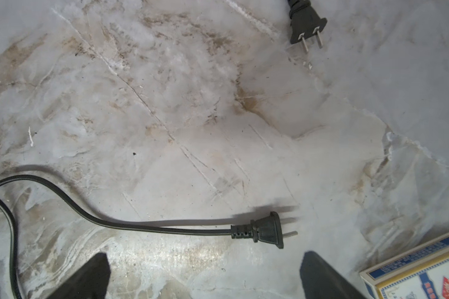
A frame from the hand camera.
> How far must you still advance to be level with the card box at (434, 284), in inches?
1.9 inches
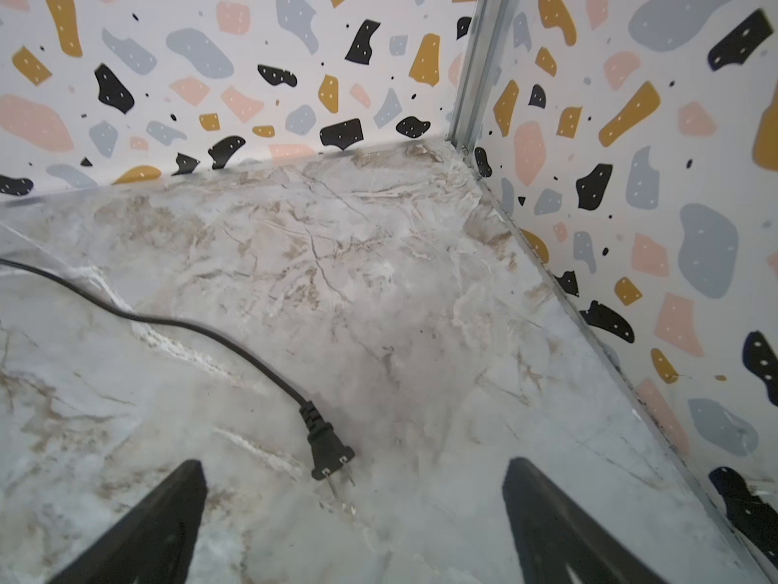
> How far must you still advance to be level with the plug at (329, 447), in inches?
3.2 inches
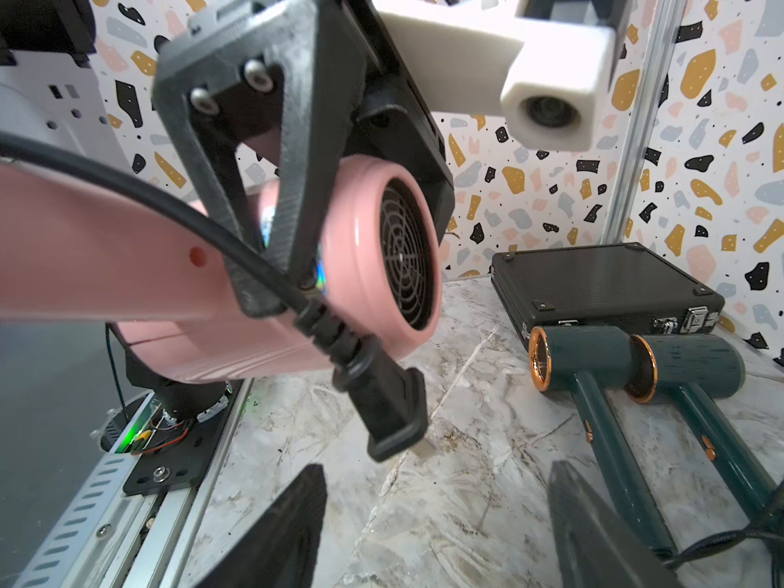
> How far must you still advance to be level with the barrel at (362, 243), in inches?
1.0 inches
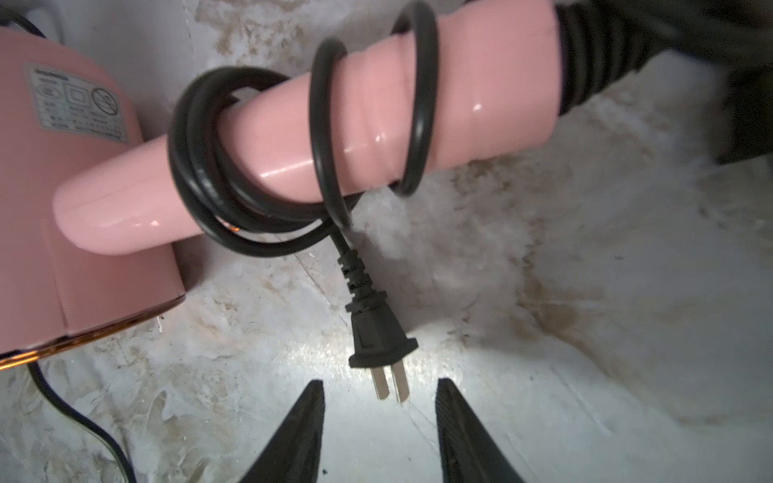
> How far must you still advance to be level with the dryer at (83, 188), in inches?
1.2 inches
